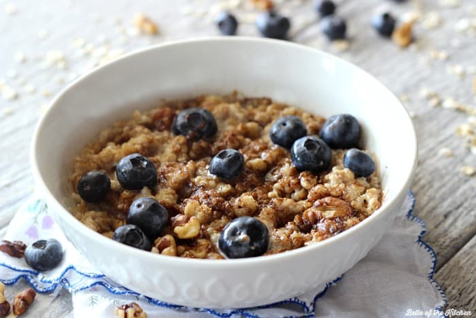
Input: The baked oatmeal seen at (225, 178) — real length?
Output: Probably 12.1 centimeters.
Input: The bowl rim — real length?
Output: Probably 13.1 centimeters.
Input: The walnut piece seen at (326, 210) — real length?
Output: Probably 1.8 centimeters.
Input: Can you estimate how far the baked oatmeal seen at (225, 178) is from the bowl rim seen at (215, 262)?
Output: Around 6.6 centimeters.
